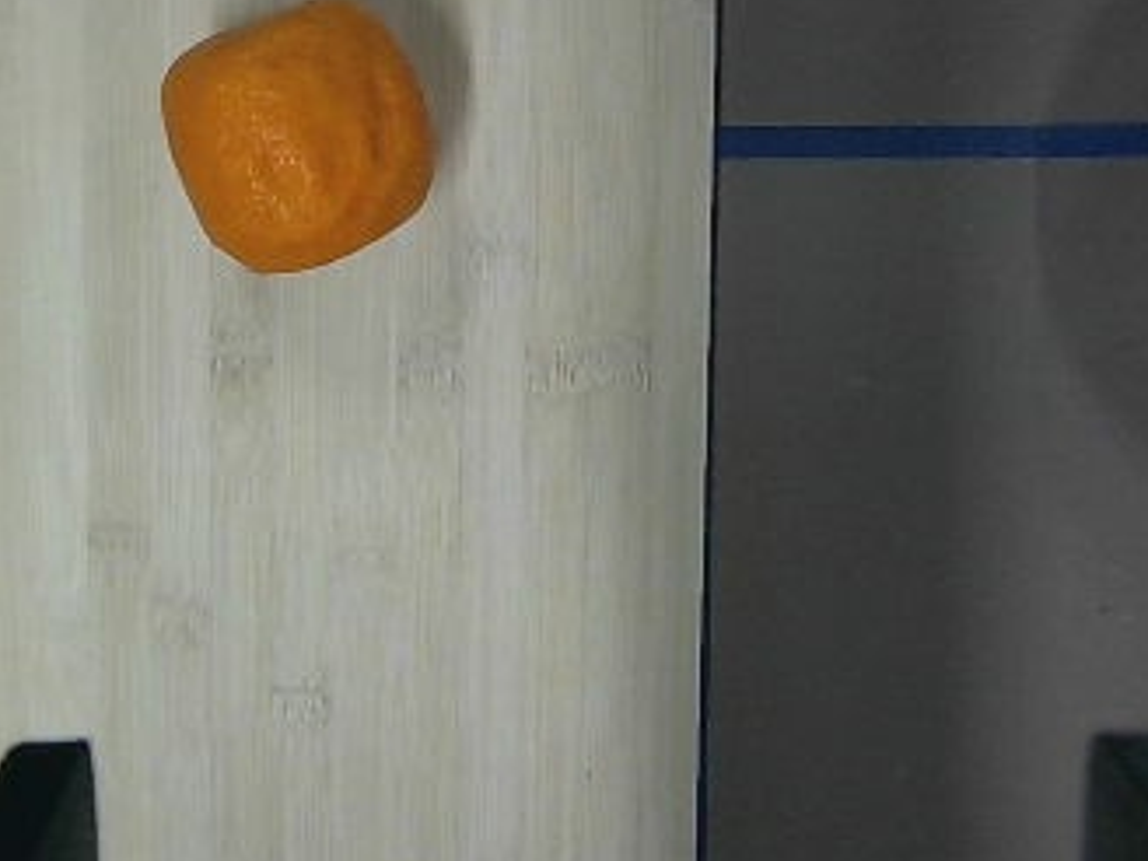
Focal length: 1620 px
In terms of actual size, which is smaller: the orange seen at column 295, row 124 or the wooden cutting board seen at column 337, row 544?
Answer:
the orange
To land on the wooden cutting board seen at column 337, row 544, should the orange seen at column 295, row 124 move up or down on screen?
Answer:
down
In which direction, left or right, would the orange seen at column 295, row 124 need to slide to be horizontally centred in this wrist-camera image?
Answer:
right
